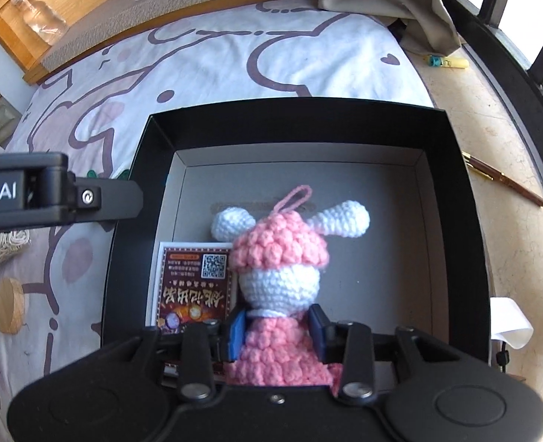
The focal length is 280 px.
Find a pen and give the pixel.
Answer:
(503,178)

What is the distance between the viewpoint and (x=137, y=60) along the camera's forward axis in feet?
1.064

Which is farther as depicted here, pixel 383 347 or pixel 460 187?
pixel 460 187

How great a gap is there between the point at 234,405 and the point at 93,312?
0.661 feet

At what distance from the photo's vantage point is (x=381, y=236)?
18.1 centimetres

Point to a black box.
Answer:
(125, 223)

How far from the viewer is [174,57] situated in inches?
11.98

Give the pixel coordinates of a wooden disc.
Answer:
(10, 305)

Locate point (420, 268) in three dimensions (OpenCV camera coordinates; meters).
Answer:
(0.103, 0.031, 0.169)

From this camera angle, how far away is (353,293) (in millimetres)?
170

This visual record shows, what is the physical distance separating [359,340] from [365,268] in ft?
0.343

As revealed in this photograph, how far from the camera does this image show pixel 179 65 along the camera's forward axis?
29.3cm

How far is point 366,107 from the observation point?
0.154 metres

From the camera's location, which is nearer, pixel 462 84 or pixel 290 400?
pixel 290 400

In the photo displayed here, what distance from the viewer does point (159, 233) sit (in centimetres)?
18.2

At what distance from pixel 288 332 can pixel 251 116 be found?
13.1 cm

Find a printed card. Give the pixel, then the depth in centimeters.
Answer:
(195, 283), 16.7 centimeters

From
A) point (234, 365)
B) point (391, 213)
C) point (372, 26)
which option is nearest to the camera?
point (234, 365)

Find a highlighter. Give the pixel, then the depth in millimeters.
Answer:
(448,62), 309 millimeters

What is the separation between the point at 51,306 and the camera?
0.197 meters

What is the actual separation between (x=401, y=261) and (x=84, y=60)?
1.998 ft

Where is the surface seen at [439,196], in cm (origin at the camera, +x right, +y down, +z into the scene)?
(11.1, -1.8, 15.8)
